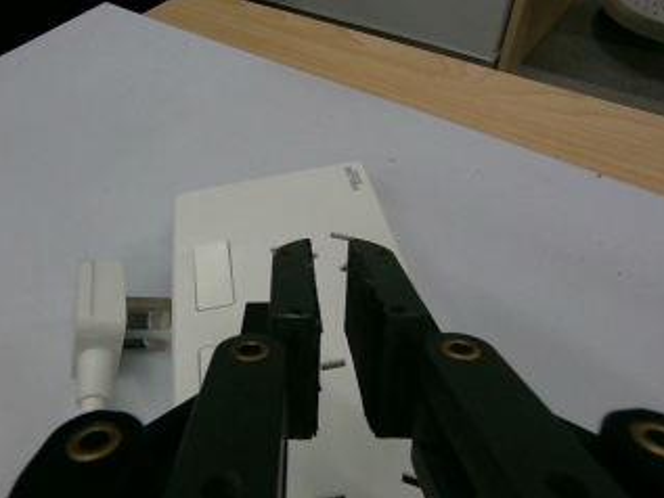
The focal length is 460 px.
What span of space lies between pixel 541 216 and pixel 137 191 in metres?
0.197

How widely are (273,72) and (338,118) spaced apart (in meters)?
0.068

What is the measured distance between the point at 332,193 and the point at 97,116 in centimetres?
18.2

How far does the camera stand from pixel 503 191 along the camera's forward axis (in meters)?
0.223

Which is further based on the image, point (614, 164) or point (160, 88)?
point (160, 88)

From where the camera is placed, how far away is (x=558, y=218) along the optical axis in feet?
0.694

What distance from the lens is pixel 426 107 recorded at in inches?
11.85

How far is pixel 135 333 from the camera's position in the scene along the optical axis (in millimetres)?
174

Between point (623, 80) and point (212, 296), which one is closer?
point (212, 296)

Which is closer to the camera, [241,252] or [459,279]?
[241,252]

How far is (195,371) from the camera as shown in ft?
0.467

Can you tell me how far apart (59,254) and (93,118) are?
112 millimetres

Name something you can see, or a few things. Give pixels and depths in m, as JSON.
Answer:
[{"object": "plug", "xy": [99, 312], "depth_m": 0.146}, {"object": "strip", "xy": [267, 222], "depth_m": 0.182}]

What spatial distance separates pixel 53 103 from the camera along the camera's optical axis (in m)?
0.288

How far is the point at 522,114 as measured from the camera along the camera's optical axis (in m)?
0.294

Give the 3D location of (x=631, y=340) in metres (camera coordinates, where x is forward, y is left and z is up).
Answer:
(0.175, -0.108, -0.033)

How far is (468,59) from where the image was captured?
132.7cm

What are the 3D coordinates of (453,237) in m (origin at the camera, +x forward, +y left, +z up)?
(0.206, -0.053, 0.005)
